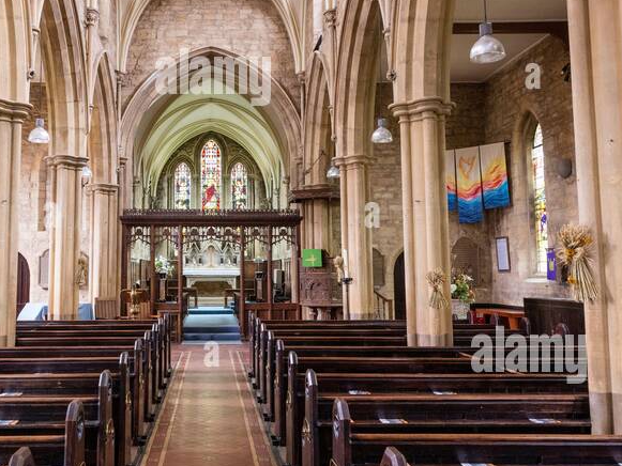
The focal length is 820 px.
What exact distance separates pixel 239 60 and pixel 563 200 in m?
9.13

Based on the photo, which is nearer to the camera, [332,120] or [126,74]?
[332,120]

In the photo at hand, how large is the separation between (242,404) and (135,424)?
2.65 meters

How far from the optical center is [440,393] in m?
6.55

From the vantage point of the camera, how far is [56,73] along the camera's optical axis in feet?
48.5

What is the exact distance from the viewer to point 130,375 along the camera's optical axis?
24.2 feet

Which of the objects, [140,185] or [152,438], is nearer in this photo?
[152,438]

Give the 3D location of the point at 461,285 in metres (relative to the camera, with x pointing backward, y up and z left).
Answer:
(-14.76, -0.86, -2.54)

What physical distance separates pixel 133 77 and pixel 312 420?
54.9 ft

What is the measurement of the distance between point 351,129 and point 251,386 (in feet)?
17.5

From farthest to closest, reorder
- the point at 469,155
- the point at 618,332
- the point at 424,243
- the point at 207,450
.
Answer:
the point at 469,155, the point at 424,243, the point at 207,450, the point at 618,332

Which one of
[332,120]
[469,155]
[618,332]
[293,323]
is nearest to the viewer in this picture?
[618,332]

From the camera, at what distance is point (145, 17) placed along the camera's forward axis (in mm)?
21082

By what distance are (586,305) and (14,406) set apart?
398 cm

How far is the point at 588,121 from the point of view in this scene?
603cm

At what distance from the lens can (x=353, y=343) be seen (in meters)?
10.0

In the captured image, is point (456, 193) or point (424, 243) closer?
point (424, 243)

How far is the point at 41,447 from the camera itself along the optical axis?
4228mm

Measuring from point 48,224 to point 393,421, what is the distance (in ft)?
56.8

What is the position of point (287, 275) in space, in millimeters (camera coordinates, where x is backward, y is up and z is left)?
(-29376, -1426, 887)

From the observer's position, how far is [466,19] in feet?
51.5

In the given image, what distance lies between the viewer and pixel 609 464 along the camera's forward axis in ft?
14.5

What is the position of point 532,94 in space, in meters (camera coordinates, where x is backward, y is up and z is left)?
(-18.13, 3.02, -4.71)
